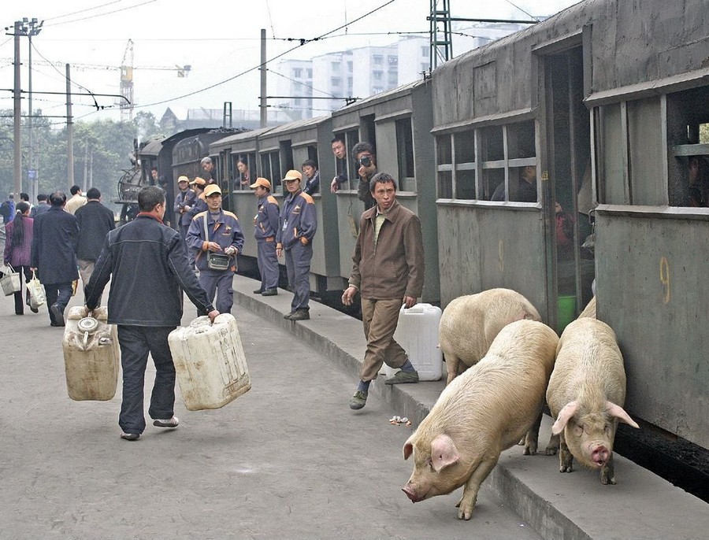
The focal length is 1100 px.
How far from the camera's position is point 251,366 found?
1111cm

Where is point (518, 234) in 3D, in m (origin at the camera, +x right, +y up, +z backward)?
(1.24, 0.27, -8.23)

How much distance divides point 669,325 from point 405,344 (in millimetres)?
3507

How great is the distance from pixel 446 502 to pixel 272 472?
48.7 inches

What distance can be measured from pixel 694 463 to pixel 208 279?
6001 millimetres

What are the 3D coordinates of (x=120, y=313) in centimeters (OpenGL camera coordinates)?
(-165, -31, -770)

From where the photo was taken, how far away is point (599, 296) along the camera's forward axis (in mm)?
6707

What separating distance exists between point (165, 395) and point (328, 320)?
5.34m

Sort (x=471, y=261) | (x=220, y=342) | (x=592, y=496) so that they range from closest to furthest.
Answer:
(x=592, y=496) → (x=220, y=342) → (x=471, y=261)

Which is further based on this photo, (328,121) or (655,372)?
(328,121)

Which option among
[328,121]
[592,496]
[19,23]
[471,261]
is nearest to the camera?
[592,496]

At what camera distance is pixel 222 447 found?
745 cm

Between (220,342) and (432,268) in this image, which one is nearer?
(220,342)

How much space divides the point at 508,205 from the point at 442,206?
1.86 meters

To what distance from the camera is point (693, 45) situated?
17.5ft

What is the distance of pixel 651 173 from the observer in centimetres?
593

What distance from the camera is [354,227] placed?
14.1 metres

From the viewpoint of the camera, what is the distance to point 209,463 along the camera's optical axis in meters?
6.98

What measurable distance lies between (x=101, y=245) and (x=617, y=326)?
10.2 meters

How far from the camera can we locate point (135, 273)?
25.2 feet

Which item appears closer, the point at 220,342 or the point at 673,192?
the point at 673,192

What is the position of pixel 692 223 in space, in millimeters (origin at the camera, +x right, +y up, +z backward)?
(1668, 232, -5410)

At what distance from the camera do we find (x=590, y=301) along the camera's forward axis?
7641 millimetres
